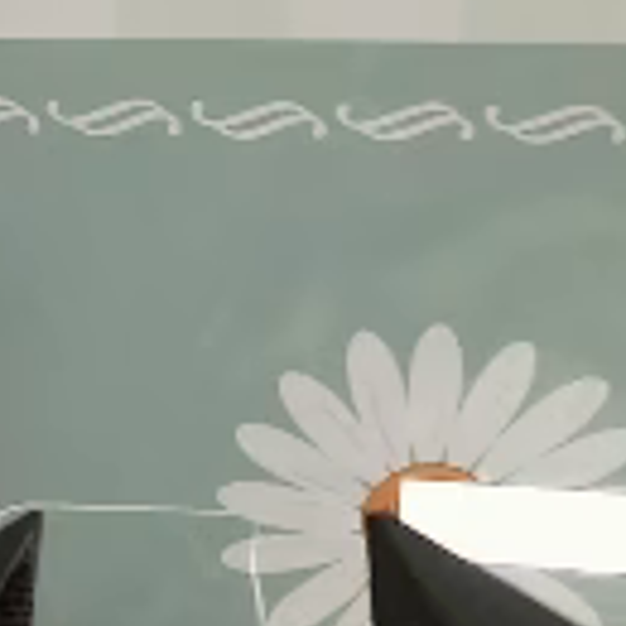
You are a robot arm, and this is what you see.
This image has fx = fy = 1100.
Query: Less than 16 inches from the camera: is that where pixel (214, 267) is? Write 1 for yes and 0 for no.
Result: 1
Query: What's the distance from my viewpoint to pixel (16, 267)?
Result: Roughly 286 millimetres.
